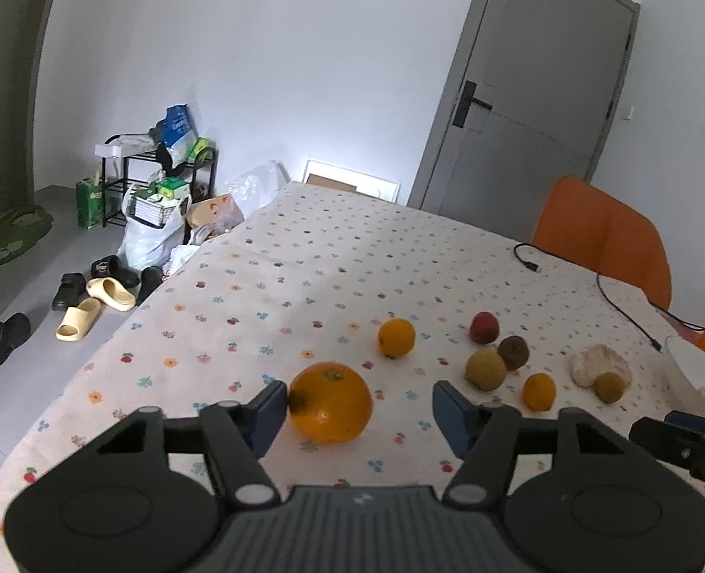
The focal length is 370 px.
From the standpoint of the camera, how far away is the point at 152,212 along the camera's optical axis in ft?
4.544

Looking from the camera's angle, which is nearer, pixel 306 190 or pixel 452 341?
pixel 452 341

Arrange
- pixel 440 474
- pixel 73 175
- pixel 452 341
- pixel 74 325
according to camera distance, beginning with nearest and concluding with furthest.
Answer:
pixel 440 474 < pixel 452 341 < pixel 74 325 < pixel 73 175

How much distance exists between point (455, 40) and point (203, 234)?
1.484 meters

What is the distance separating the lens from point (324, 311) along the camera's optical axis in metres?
0.259

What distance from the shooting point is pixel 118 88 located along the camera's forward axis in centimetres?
152.7

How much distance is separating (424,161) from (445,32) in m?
0.655

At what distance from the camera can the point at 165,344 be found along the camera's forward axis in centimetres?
18.8

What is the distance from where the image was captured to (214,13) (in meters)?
1.351

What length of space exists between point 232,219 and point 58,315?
2.945ft

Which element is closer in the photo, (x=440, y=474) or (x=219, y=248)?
(x=440, y=474)

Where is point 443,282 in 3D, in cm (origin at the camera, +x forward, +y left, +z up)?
(35.2, -9.0, 0.5)

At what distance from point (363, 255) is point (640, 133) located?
1654 millimetres

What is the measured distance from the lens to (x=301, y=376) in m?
0.160

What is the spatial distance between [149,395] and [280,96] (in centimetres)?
171.6

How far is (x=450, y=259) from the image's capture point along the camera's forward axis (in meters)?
0.413

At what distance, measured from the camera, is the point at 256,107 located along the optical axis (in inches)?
62.38

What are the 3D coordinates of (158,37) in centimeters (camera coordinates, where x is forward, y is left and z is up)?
(139.9, 103.7, 133.4)

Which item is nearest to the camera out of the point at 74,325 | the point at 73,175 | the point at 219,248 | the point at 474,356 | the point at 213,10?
the point at 474,356

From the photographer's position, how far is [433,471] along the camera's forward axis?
16.1cm

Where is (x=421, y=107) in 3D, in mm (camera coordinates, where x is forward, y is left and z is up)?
(1527, -314, 832)

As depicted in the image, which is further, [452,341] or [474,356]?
[452,341]

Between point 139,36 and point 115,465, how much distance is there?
2242mm
